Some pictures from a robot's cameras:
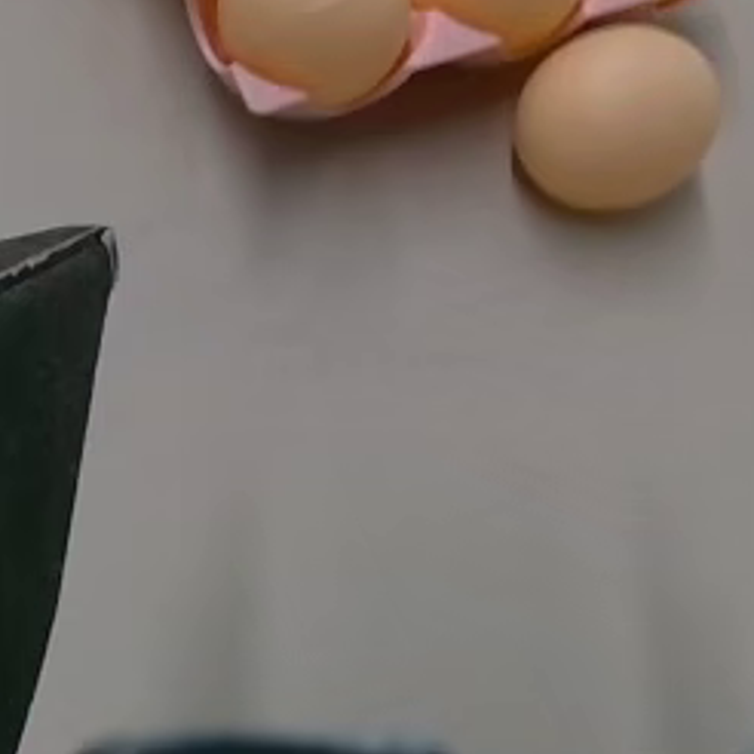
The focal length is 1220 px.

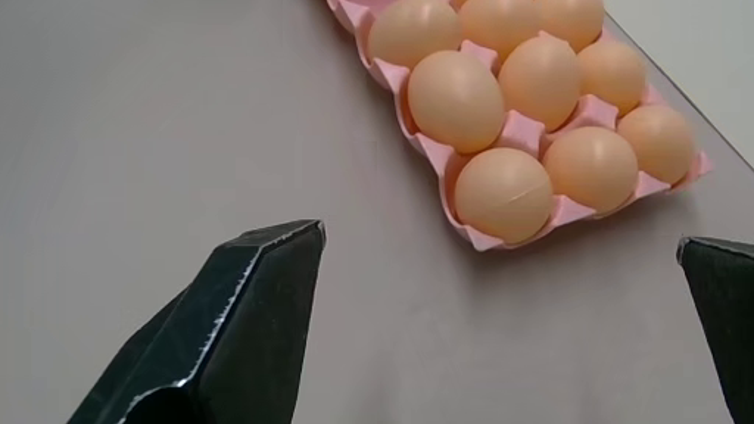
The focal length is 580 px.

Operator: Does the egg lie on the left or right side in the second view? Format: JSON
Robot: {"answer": "right"}
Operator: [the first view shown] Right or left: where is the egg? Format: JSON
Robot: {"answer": "right"}
